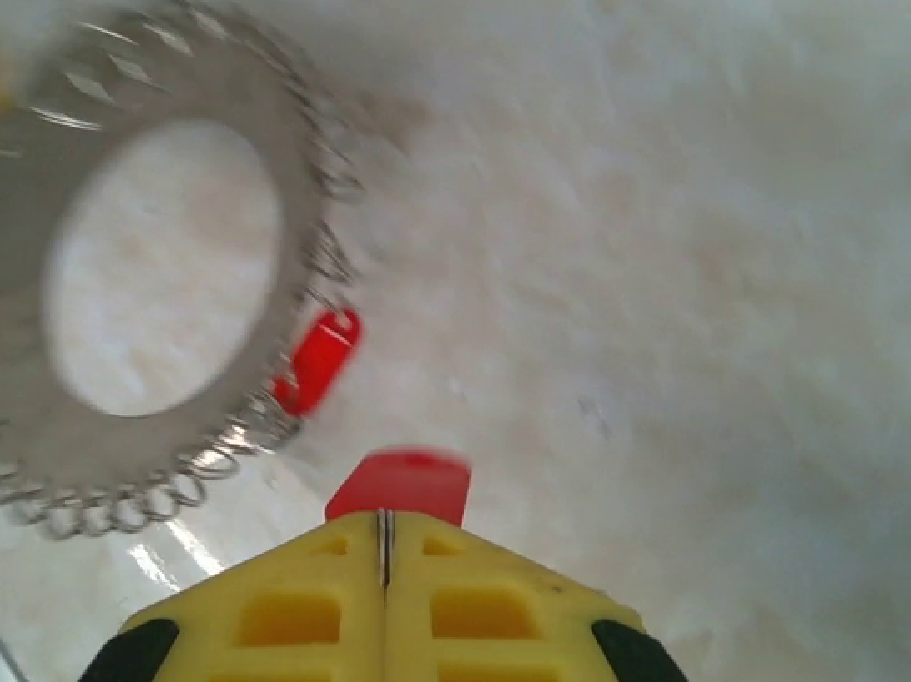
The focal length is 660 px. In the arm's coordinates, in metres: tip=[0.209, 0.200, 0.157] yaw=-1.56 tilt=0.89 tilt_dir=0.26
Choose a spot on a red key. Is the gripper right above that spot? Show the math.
Red key: at (317, 361)
Going straight down, the gripper lands at: (511, 567)
Error right in the picture ≈ -0.071 m
Error up in the picture ≈ 0.078 m
Picture right, in the arm's axes = (cos(yaw), sin(yaw)) = (cos(-1.56), sin(-1.56)) = (0.011, -1.000)
Picture up, in the arm's axes = (-sin(yaw), cos(yaw)) = (1.000, 0.011)
Move = error right · picture right + error up · picture up = -0.071 · (0.011, -1.000) + 0.078 · (1.000, 0.011) = (0.077, 0.072) m
Goal = tip + move = (0.209, 0.200) + (0.077, 0.072) = (0.286, 0.272) m
Distance to move = √(0.077² + 0.072²) = 0.105 m
Lined up (within 0.02 m)? 0.105 ≥ 0.02, so no
